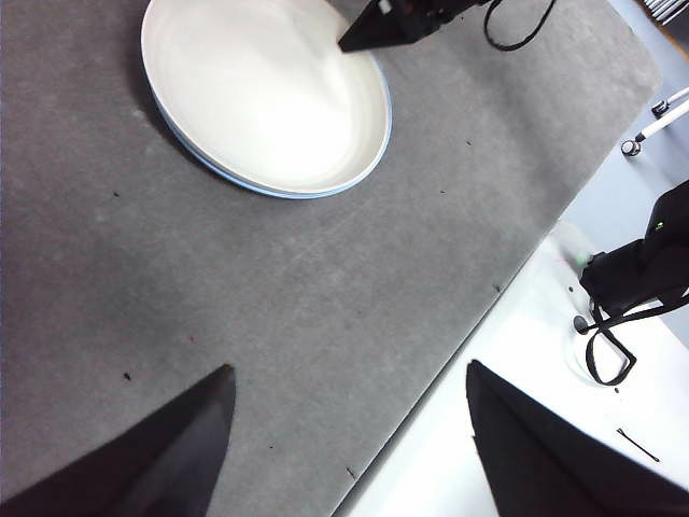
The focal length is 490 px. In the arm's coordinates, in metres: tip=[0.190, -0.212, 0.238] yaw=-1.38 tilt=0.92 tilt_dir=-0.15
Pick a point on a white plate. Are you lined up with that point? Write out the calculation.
White plate: at (270, 97)
Spot straight below the gripper: (212, 462)
Offset right in the picture ≈ 0.009 m
Offset up in the picture ≈ 0.288 m
Picture right, in the arm's axes = (cos(yaw), sin(yaw)) = (cos(-1.38), sin(-1.38)) = (0.190, -0.982)
Picture up, in the arm's axes = (-sin(yaw), cos(yaw)) = (0.982, 0.190)
Move = offset right · picture right + offset up · picture up = 0.009 · (0.190, -0.982) + 0.288 · (0.982, 0.190) = (0.285, 0.046) m
Goal = tip + move = (0.190, -0.212) + (0.285, 0.046) = (0.475, -0.166) m
Length of the move = √(0.285² + 0.046²) = 0.289 m
Lined up (within 0.02 m)? 0.289 ≥ 0.02, so no
